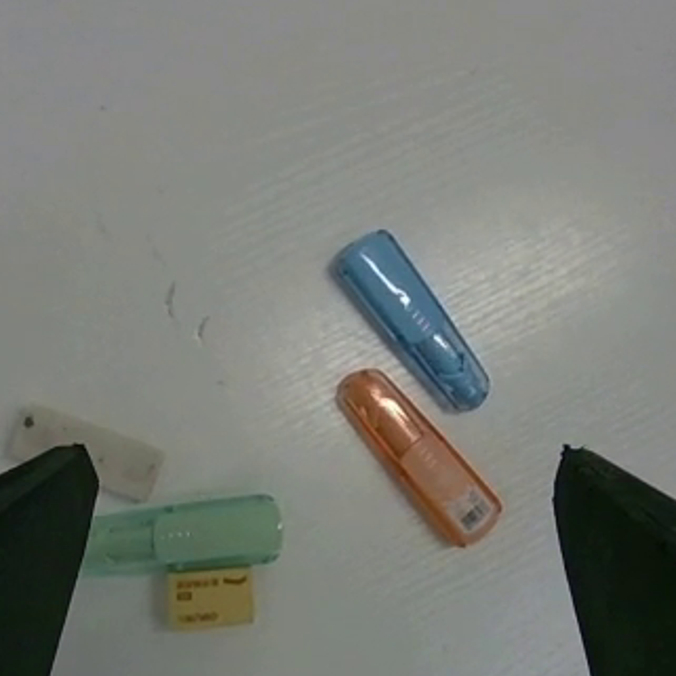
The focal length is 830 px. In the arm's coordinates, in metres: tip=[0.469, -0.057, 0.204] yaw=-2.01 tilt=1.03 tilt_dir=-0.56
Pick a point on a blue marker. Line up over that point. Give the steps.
Blue marker: at (375, 270)
Going straight down, the gripper lands at: (247, 478)
Offset right in the image ≈ 0.051 m
Offset up in the image ≈ 0.082 m
Image right, in the arm's axes = (cos(yaw), sin(yaw)) = (cos(-2.01), sin(-2.01)) = (-0.425, -0.905)
Image up, in the arm's axes = (-sin(yaw), cos(yaw)) = (0.905, -0.425)
Move = offset right · image right + offset up · image up = 0.051 · (-0.425, -0.905) + 0.082 · (0.905, -0.425) = (0.053, -0.081) m
New position = tip + move = (0.469, -0.057) + (0.053, -0.081) = (0.522, -0.138) m
Distance to move = √(0.053² + (-0.081)²) = 0.097 m
Already lined up (within 0.02 m)? 0.097 ≥ 0.02, so no
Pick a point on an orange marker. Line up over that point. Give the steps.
Orange marker: at (445, 489)
Going straight down, the gripper lands at: (247, 478)
Offset right in the image ≈ 0.079 m
Offset up in the image ≈ -0.006 m
Image right, in the arm's axes = (cos(yaw), sin(yaw)) = (cos(-2.01), sin(-2.01)) = (-0.425, -0.905)
Image up, in the arm's axes = (-sin(yaw), cos(yaw)) = (0.905, -0.425)
Move = offset right · image right + offset up · image up = 0.079 · (-0.425, -0.905) + (-0.006) · (0.905, -0.425) = (-0.039, -0.069) m
New position = tip + move = (0.469, -0.057) + (-0.039, -0.069) = (0.430, -0.126) m
Distance to move = √((-0.039)² + (-0.069)²) = 0.079 m
Already lined up (within 0.02 m)? 0.079 ≥ 0.02, so no
